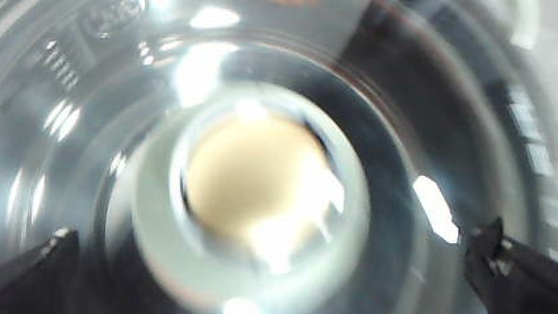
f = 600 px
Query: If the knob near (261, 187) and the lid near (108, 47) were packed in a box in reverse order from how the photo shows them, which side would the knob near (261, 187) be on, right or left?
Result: left
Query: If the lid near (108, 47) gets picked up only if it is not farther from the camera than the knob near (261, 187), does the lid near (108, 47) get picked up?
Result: no
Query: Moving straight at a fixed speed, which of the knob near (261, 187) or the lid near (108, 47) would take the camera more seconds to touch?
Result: the lid
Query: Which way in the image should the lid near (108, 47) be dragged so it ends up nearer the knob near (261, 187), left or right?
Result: right
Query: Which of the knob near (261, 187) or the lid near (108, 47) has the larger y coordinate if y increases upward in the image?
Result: the lid
